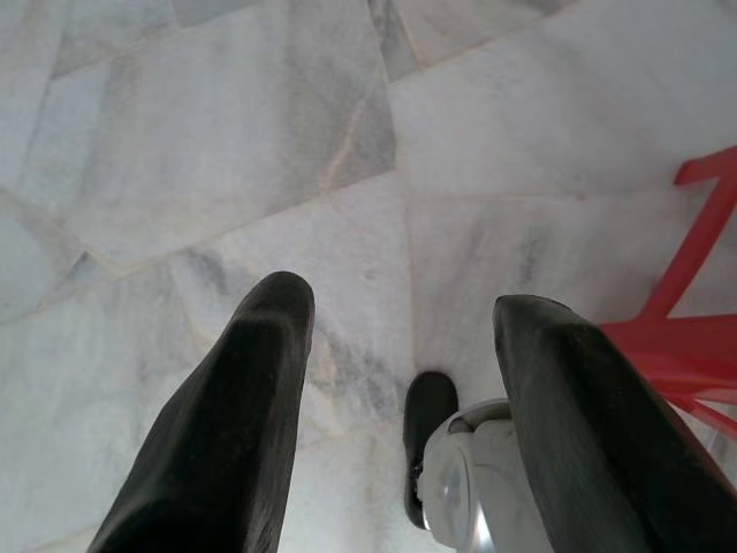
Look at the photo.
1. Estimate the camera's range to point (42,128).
I'd say 0.723 m.
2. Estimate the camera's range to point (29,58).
I'd say 0.742 m.
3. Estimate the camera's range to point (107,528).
I'd say 0.055 m.
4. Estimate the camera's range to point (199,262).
I'd say 0.678 m.
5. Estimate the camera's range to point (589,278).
I'd say 0.640 m.
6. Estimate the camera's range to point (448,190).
I'd say 0.663 m.
